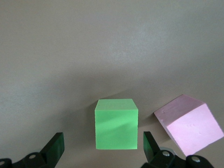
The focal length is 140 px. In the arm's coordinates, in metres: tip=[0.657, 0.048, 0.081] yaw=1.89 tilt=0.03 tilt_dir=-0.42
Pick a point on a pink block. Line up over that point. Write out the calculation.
Pink block: at (189, 126)
Going straight down, the gripper lands at: (105, 125)
Offset right in the picture ≈ 0.119 m
Offset up in the picture ≈ -0.006 m
Picture right, in the arm's axes = (cos(yaw), sin(yaw)) = (cos(1.89), sin(1.89)) = (-0.314, 0.949)
Picture up, in the arm's axes = (-sin(yaw), cos(yaw)) = (-0.949, -0.314)
Move = offset right × picture right + offset up × picture up = 0.119 × (-0.314, 0.949) + (-0.006) × (-0.949, -0.314) = (-0.032, 0.115) m
Target = tip + move = (0.657, 0.048) + (-0.032, 0.115) = (0.625, 0.163) m
Distance to move = √((-0.032)² + 0.115²) = 0.119 m
Lined up already (within 0.02 m)? 0.119 ≥ 0.02, so no
